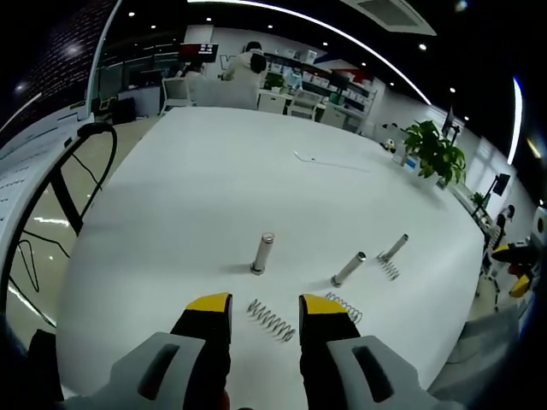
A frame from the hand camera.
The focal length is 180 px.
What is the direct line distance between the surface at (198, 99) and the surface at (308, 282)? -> 110.3 cm.
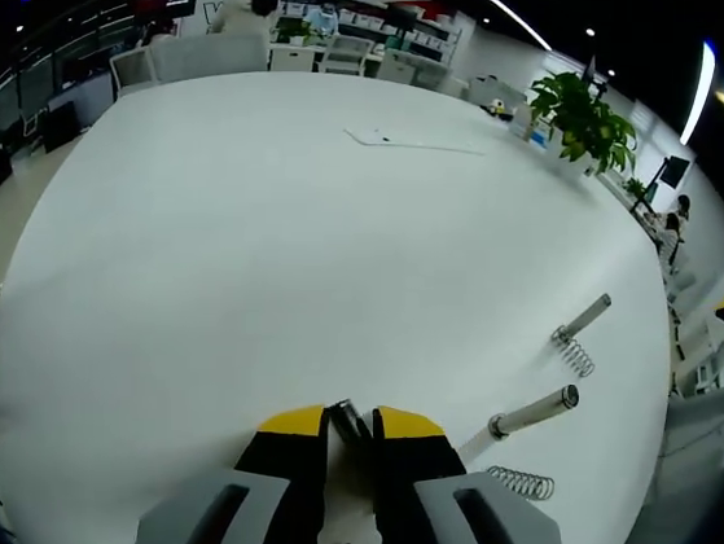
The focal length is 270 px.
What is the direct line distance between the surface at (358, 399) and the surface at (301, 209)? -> 15.3 cm.
